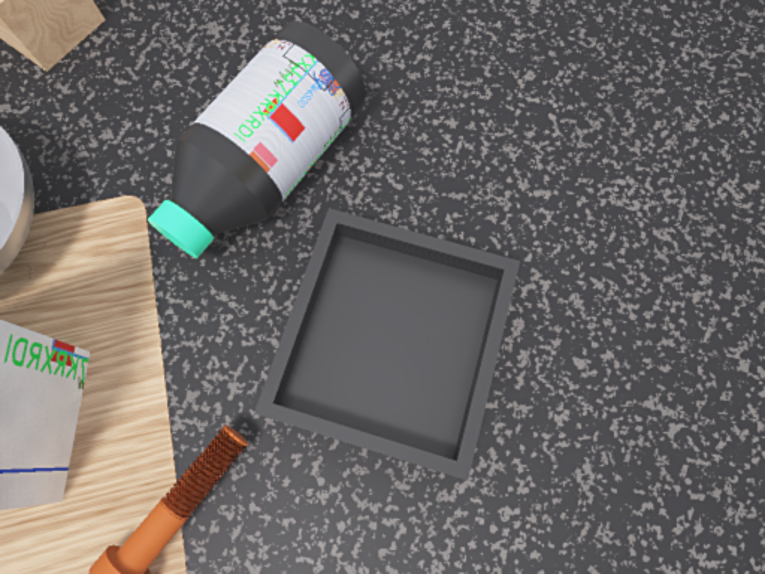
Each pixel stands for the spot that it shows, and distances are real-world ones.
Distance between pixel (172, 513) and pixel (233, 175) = 15.9 centimeters
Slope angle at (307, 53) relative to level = 9°
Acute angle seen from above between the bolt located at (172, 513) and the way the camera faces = 38°
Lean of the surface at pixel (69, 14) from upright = 0°
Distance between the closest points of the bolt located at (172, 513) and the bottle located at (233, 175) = 8.5 centimeters
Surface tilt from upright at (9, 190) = 52°
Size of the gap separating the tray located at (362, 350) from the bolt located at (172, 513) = 1.3 centimeters
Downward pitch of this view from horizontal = 73°
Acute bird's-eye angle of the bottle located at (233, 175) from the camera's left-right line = 55°
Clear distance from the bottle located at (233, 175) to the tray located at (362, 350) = 2.2 centimeters
